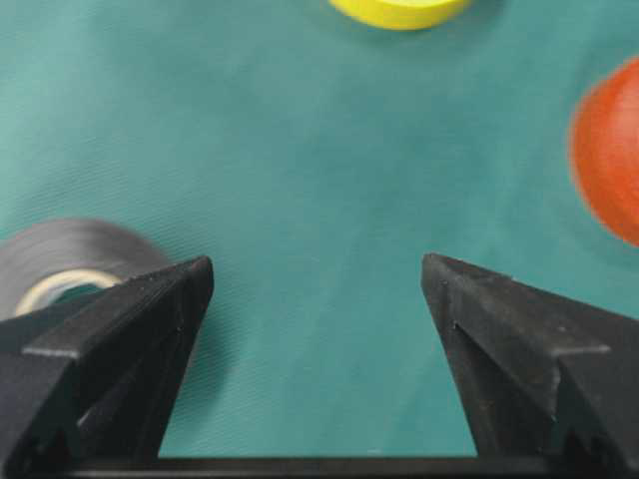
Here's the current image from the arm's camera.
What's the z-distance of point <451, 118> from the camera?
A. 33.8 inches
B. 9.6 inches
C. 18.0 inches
B
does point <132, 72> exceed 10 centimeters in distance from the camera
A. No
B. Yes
B
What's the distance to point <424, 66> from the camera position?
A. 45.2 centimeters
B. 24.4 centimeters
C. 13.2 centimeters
B
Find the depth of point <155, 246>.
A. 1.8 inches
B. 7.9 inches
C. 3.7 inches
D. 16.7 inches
B
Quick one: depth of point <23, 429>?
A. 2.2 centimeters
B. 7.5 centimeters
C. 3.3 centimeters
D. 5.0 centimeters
B
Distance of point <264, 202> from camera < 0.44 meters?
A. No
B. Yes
B
